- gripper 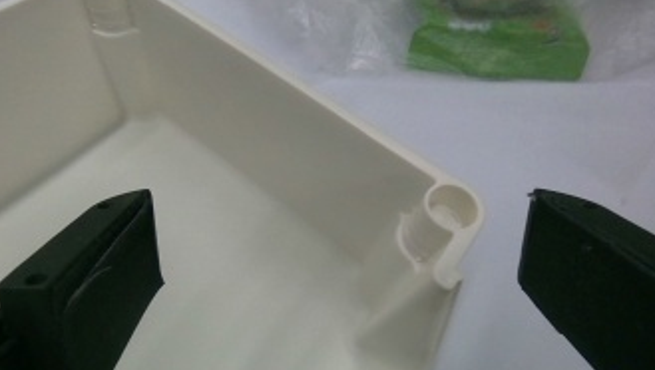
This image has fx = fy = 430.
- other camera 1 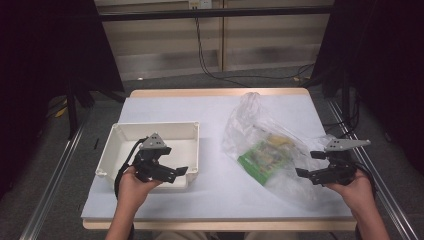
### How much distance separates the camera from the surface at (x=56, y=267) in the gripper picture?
I'd say 6.2 cm.

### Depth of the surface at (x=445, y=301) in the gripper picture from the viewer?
Roughly 13.0 cm.

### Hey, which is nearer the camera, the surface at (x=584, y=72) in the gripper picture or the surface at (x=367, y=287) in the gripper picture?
Should be the surface at (x=367, y=287) in the gripper picture.

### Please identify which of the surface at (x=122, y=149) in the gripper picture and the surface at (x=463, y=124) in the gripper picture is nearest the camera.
The surface at (x=122, y=149) in the gripper picture.

